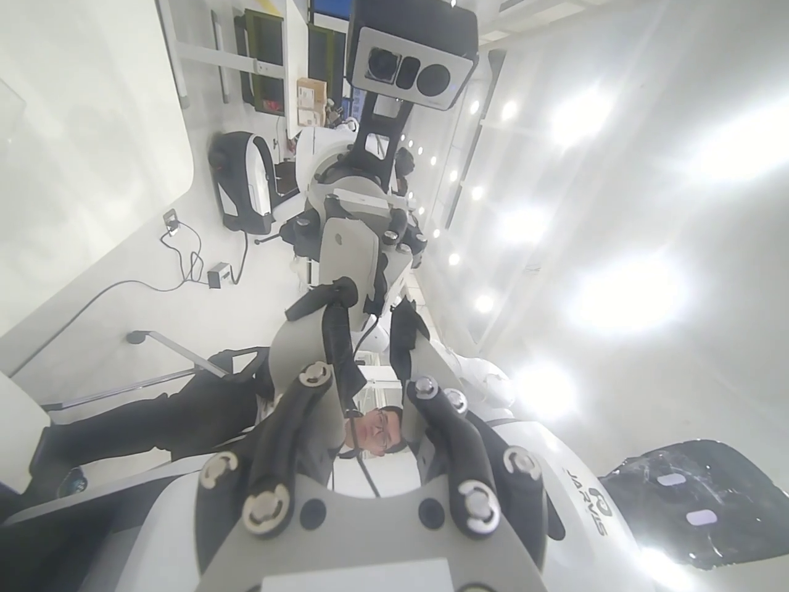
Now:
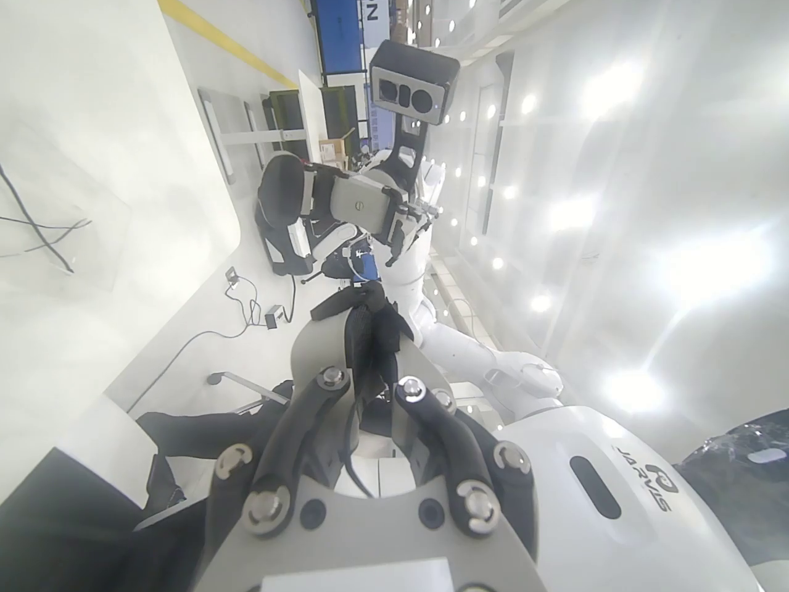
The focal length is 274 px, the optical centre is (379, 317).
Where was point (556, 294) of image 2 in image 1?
[499, 298]
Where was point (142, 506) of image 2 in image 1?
[20, 491]
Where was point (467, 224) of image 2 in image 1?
[433, 215]
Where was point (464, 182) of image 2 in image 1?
[437, 172]
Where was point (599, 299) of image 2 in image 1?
[534, 309]
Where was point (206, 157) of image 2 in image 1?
[161, 65]
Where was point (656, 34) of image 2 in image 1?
[628, 76]
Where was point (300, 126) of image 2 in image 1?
[278, 61]
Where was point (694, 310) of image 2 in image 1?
[603, 331]
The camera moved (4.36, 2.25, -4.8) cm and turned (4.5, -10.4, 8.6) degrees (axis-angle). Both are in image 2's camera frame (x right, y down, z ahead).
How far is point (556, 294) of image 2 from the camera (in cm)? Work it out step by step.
In image 1: (499, 298)
Lens distortion: small
With the camera's turn undone = (499, 298) rotated by (-4.5, 10.4, -8.6) degrees = (560, 295)
Parallax in x = 560 - 556 = 4 px, too small to triangulate
Estimated depth ≈ 446.9 cm
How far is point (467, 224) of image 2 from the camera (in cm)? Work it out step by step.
In image 1: (433, 215)
Lens distortion: small
With the camera's turn undone = (433, 215) rotated by (-4.5, 10.4, -8.6) degrees = (470, 224)
Parallax in x = 470 - 467 = 3 px, too small to triangulate
Estimated depth ≈ 621.0 cm
